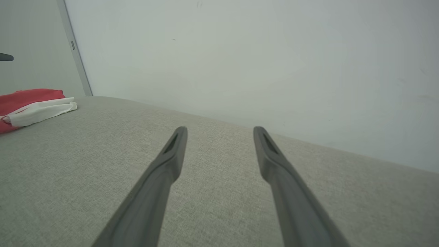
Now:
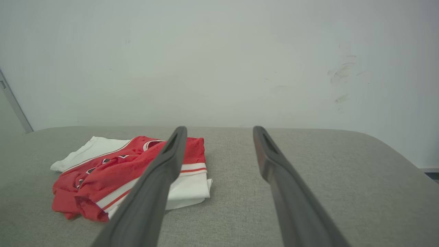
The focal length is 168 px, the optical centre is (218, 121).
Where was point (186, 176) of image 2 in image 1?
out of view
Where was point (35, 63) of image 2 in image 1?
[103, 26]
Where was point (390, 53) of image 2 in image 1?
out of view
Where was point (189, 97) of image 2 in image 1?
[264, 88]
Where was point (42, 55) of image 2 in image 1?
[110, 18]
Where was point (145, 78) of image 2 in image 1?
[212, 55]
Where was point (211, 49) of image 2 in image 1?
[318, 20]
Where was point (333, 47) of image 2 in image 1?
out of view
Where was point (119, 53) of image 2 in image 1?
[188, 19]
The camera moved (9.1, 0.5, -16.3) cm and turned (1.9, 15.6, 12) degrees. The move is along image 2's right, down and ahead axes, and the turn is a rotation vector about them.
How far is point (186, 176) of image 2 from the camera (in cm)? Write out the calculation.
Match in image 1: out of view, so can't triangulate
Depth by eye ≈ 26.1 cm
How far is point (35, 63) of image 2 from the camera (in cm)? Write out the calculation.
Match in image 1: (103, 26)
Lens distortion: too large to triangulate
Depth by eye ≈ 69.0 cm
